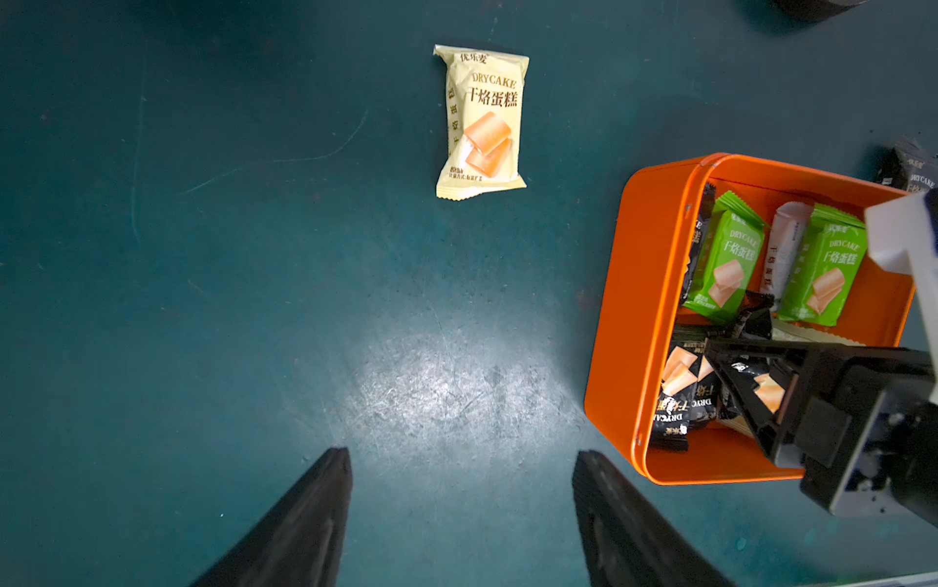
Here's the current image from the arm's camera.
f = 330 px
[INFO] remaining stroke from the jaw tips to the green packet located at 832,251: 6 in
[INFO] move to the pale yellow cookie packet located at 483,74 in tool frame: 0 in to the right, then 4 in up, then 6 in forward
[INFO] the green packet located at 832,251 L/R of the jaws: right
